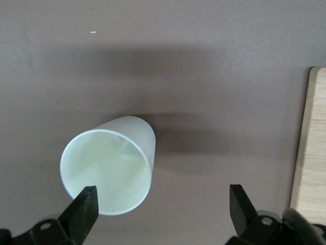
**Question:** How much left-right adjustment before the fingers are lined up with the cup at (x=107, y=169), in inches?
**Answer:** Probably 2.3 in left.

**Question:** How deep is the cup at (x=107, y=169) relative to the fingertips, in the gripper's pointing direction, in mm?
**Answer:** Close to 61 mm.

